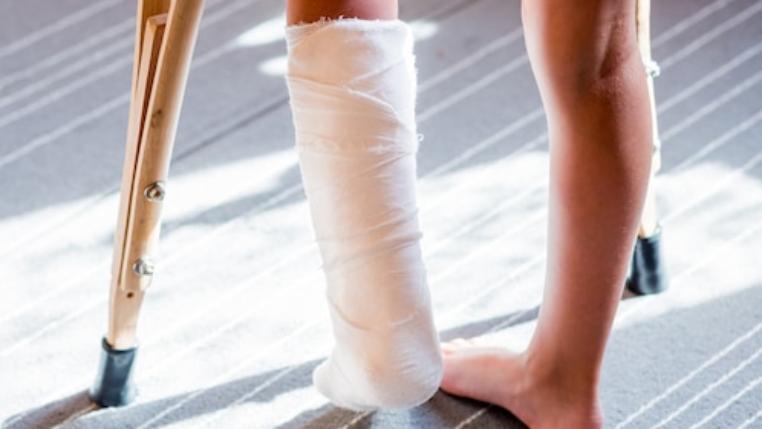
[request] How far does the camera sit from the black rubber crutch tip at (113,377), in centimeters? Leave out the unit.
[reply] 139.8
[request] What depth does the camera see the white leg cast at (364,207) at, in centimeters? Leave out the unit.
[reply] 119.7
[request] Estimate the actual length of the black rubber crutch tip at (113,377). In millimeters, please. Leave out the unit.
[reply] 44
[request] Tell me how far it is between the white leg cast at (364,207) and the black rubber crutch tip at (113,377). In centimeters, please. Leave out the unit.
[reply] 29.9
